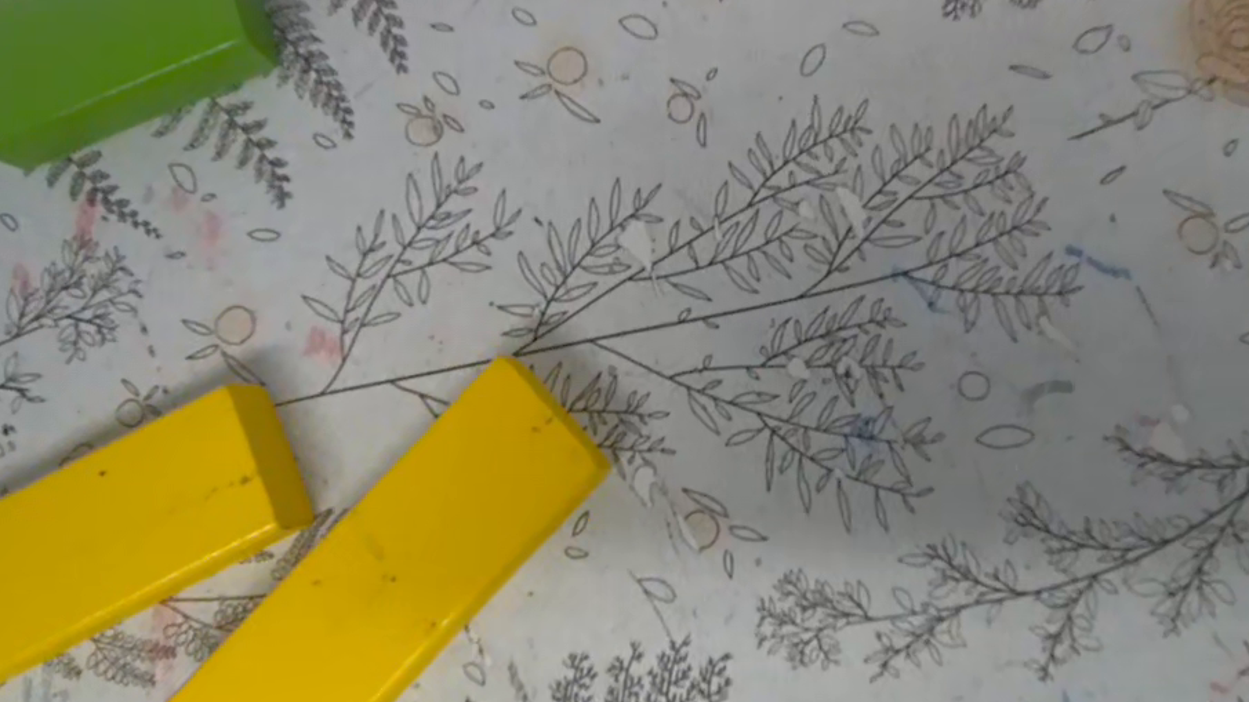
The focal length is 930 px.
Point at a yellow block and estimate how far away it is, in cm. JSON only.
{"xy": [191, 495], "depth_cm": 18.5}
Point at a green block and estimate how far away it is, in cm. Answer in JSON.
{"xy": [135, 36], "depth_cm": 19.6}
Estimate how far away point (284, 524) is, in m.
0.186
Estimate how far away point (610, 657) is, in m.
0.188
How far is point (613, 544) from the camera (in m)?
0.191
